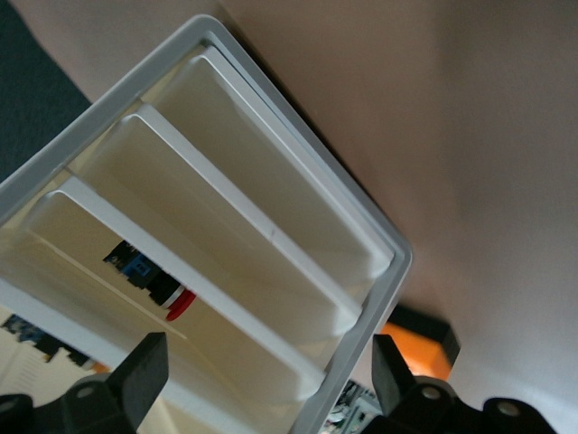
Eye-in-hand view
What's the camera's distance to point (217, 415) (centimeters)? Tell me briefly.
From where the picture was taken, point (217, 415) is about 25.7 centimetres away.
Does point (84, 131) appear deeper in the image than point (19, 397)?
yes
Let me check the distance from point (217, 415) to point (84, 131). (in centimeters) Tell me briefly.
Between point (217, 415) and point (84, 131), the distance is 21.4 centimetres.
Tell me the distance from the viewpoint to point (323, 400). (in centimeters) Tell me briefly.
Point (323, 400) appears at a camera distance of 29.5 centimetres.
In terms of distance from the camera, does point (171, 75) exceed point (501, 295)?
no
camera to point (273, 98) distance pls
(in centimeters) Tell me briefly.
Point (273, 98) is at a depth of 27.4 centimetres.
